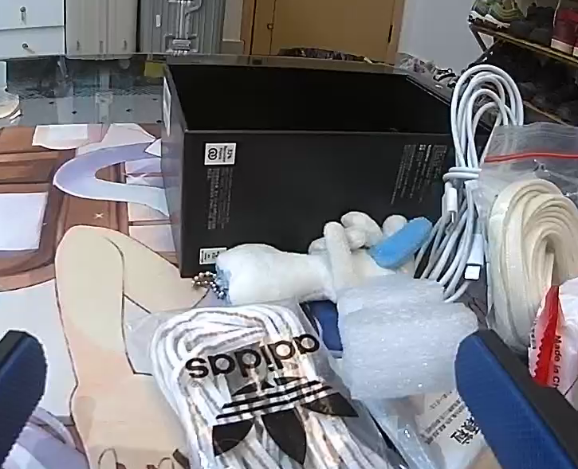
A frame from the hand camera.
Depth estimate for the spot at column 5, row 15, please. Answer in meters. About 1.562 m.
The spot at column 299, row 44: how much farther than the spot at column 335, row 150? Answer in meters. 2.327 m, approximately.
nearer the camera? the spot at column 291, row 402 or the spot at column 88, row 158 The spot at column 291, row 402 is closer to the camera.
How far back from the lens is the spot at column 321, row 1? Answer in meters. Maybe 2.436 m.
